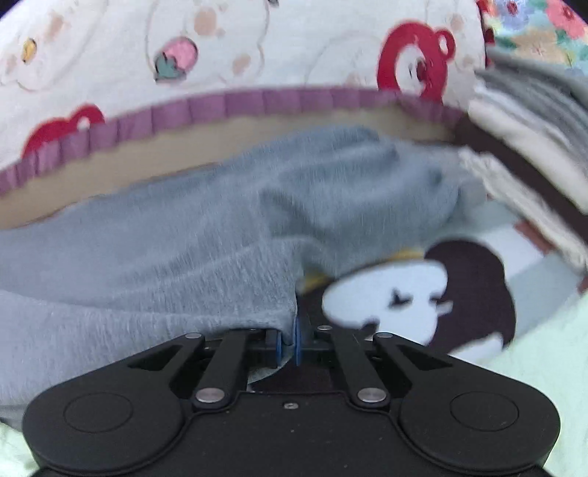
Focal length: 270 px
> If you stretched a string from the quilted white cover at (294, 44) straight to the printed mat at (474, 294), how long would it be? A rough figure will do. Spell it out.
Forty-one centimetres
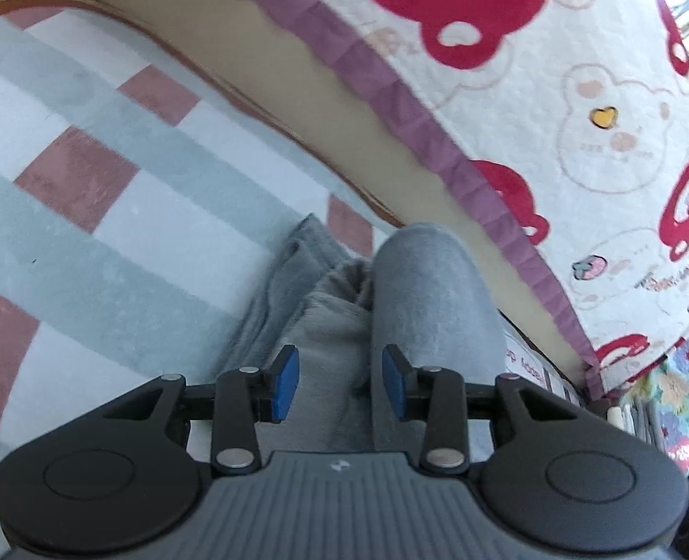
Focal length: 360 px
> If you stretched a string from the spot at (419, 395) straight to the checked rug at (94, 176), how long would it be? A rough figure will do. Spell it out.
Twenty-two centimetres
